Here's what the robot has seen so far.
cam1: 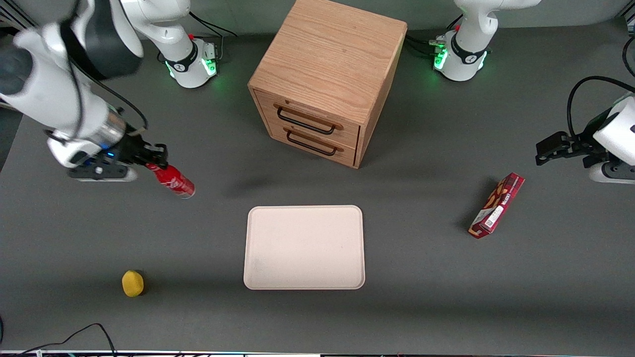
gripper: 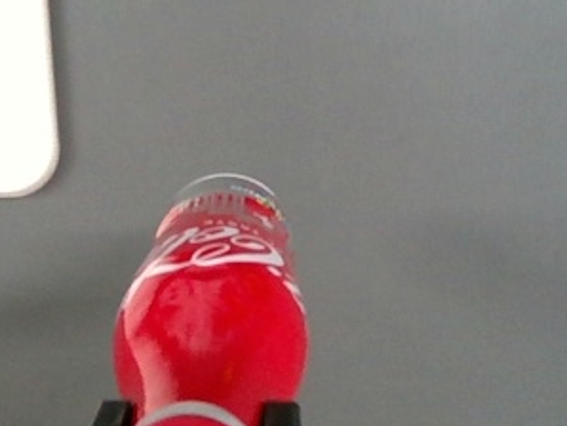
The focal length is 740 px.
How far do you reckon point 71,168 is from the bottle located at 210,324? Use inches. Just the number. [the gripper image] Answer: 14.2
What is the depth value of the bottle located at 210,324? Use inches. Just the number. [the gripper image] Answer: 6.6
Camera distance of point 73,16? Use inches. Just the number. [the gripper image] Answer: 19.1
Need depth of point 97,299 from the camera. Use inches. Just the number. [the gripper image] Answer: 20.3
